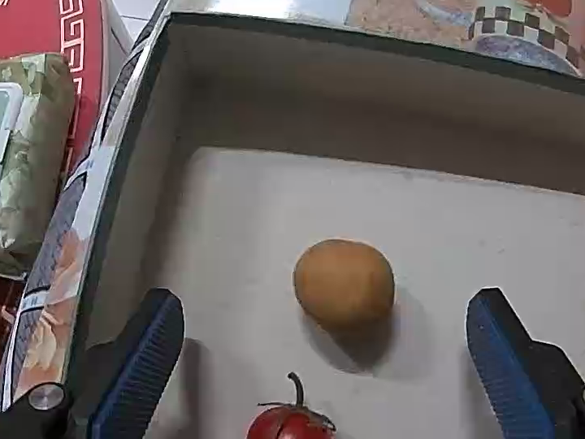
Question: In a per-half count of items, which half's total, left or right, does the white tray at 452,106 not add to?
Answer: Left

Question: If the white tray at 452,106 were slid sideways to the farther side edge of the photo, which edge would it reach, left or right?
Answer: Left

